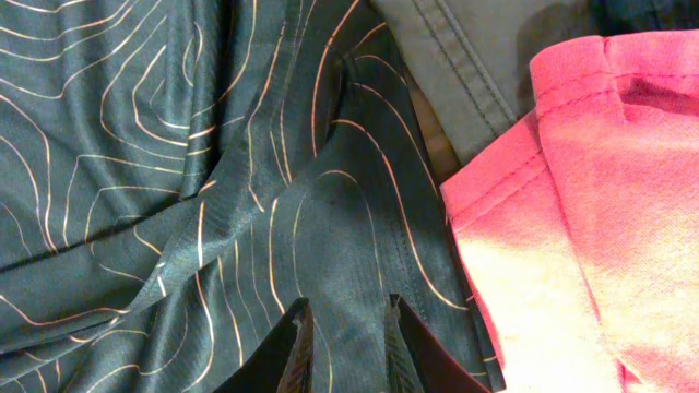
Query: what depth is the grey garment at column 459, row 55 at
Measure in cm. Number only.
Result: 12.7
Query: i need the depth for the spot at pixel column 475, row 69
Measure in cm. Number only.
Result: 12.7
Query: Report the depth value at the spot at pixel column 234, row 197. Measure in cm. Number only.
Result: 14.1
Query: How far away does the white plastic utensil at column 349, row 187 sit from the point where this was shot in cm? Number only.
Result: Can't see any white plastic utensil.
